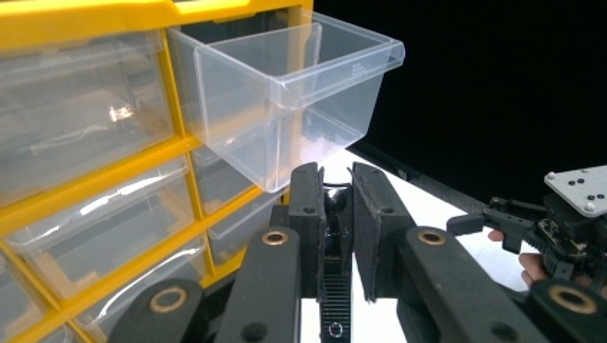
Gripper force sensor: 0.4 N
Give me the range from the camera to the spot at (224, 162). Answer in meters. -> about 0.288 metres
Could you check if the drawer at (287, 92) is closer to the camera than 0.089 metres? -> nope
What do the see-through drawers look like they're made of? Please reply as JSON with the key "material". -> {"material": "clear plastic"}
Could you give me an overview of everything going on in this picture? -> A black gripper reaches toward a storage unit with a yellow frame and clear drawers, one of which is pulled open. Another black mechanical device, with a light-coloured plate and part of a hand visible near it, is at the right. Below is a bright white surface, and the background is very dark.
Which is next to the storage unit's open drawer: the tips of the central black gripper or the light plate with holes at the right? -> The tips of the central black gripper are next to the open drawer.
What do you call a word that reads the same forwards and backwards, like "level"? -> A word that reads the same in both directions is called a palindrome.
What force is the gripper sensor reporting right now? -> 0.4 N
